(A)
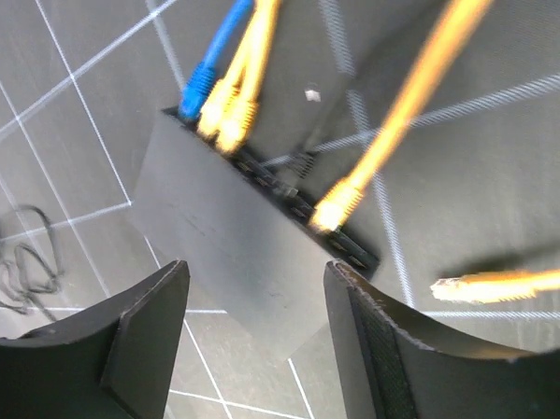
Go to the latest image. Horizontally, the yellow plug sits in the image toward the right.
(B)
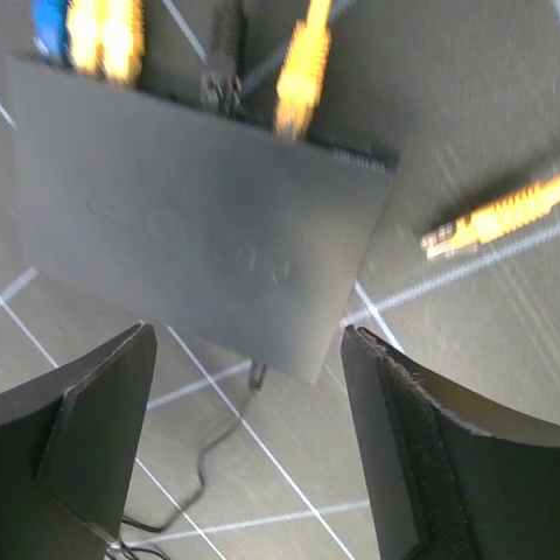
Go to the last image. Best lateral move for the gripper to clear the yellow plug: right.
